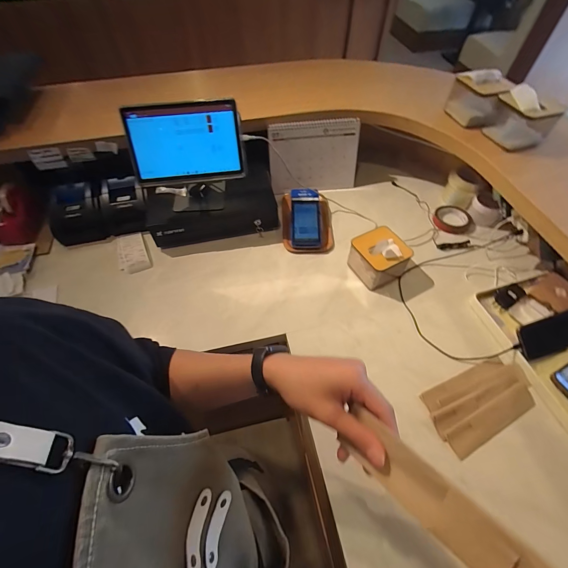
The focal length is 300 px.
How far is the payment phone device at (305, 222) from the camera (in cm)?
83.6
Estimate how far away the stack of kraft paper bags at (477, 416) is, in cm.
59.0
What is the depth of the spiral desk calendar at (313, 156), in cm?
89.9
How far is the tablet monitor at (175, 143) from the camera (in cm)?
68.3
